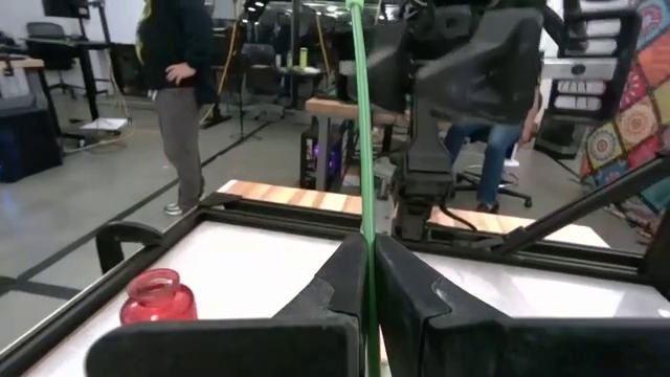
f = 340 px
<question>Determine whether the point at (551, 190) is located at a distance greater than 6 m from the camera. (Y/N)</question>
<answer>N</answer>
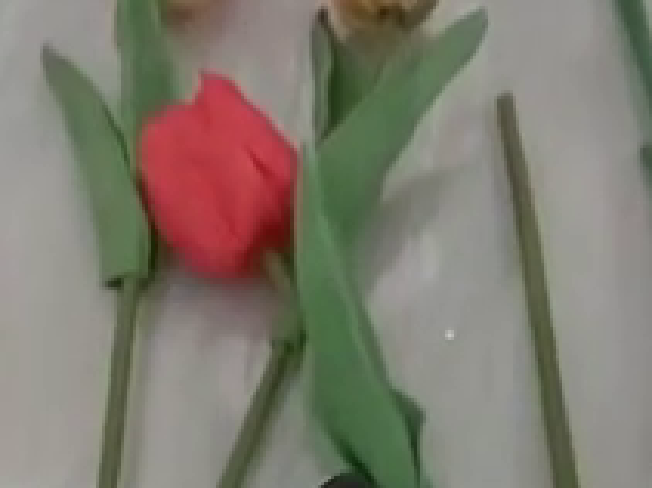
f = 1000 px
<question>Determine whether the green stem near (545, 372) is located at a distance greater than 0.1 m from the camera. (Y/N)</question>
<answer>Y</answer>
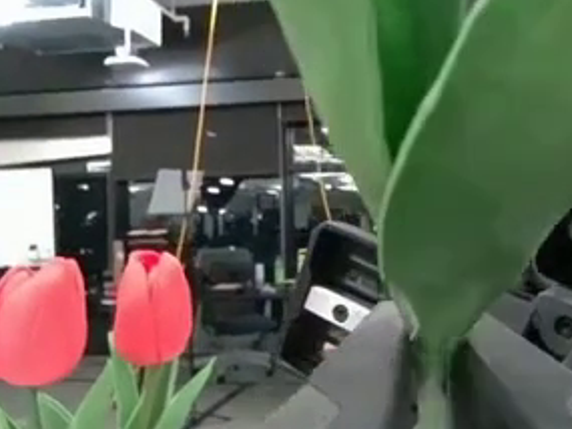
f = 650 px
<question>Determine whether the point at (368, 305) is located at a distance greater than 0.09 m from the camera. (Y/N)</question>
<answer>Y</answer>
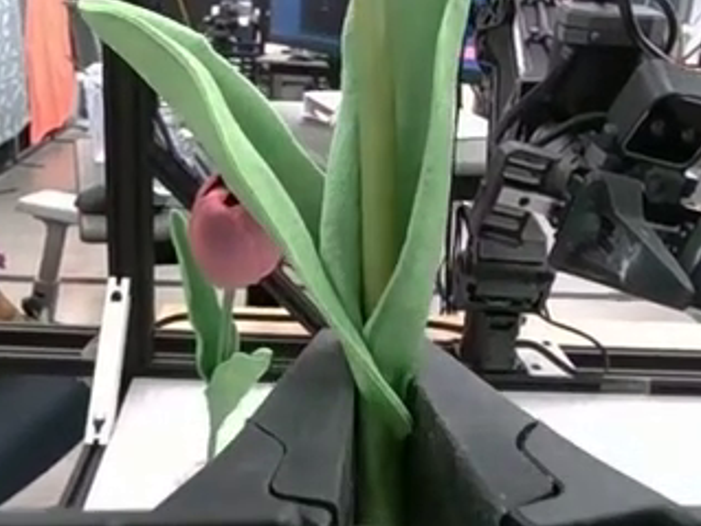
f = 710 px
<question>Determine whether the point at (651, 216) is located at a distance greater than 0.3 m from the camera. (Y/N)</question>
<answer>Y</answer>
